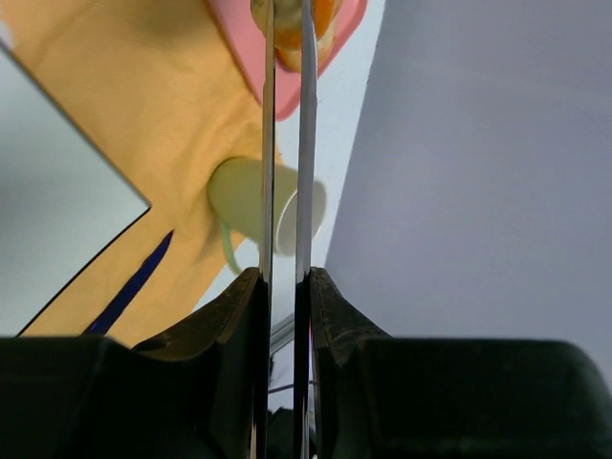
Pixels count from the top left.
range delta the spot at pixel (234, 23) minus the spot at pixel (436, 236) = -12.2 in.
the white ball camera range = Not in view.
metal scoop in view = False.
